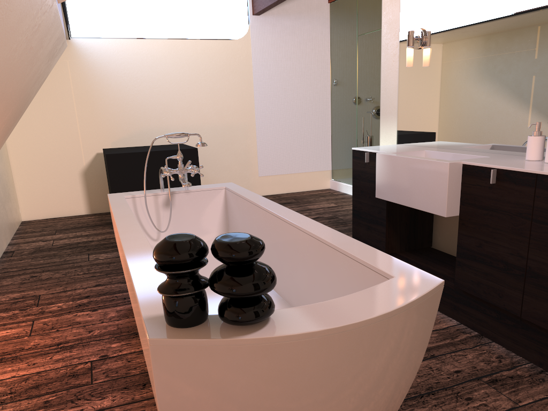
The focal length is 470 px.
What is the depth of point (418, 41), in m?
2.893
